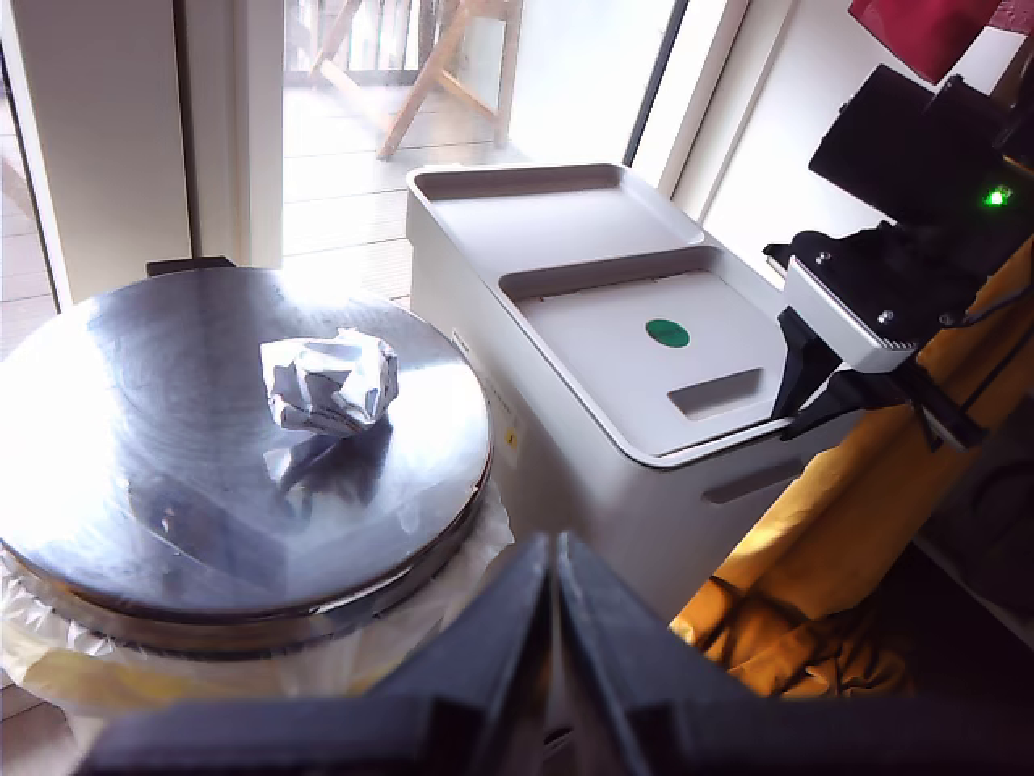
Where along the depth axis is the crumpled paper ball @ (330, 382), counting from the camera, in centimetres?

About 40.6 centimetres.

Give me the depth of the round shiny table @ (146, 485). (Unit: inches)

About 14.8 inches.

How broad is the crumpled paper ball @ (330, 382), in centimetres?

About 7.7 centimetres.

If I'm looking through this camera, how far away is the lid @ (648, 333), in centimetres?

About 57.5 centimetres.

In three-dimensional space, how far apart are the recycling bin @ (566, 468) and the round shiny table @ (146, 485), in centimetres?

About 25.4 centimetres.

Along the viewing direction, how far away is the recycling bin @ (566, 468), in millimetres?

About 503 millimetres.

